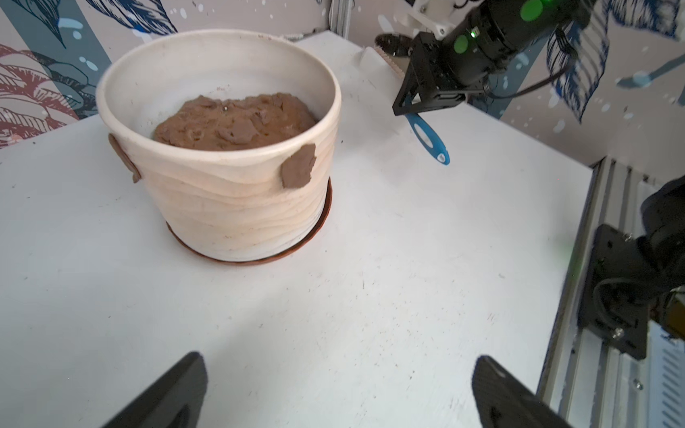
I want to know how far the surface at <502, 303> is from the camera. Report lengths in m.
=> It's about 0.347 m away.
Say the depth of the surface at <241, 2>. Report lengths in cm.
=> Its depth is about 59.6 cm.
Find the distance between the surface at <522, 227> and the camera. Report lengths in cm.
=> It's about 42.6 cm away.
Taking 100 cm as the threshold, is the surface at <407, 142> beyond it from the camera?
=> No.
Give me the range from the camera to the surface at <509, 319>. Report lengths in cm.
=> The camera is 33.6 cm from the surface at <509, 319>.
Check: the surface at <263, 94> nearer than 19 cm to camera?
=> No.
